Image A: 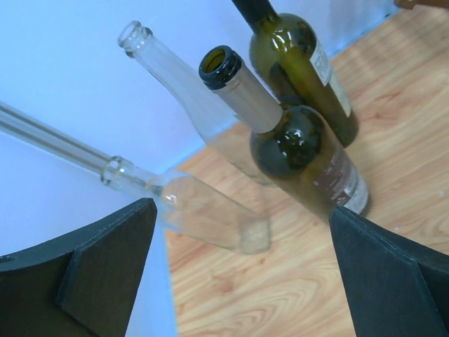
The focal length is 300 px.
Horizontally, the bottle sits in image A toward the right.
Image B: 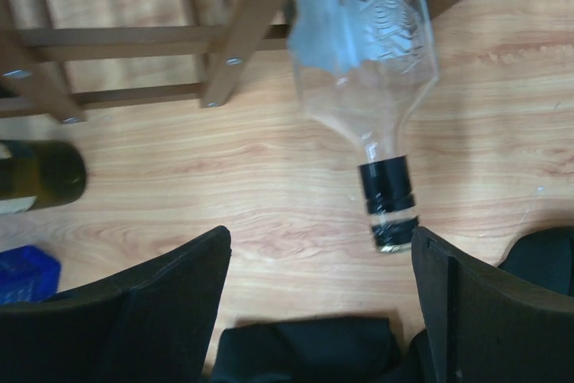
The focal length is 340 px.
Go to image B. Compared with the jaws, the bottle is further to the left in the image.
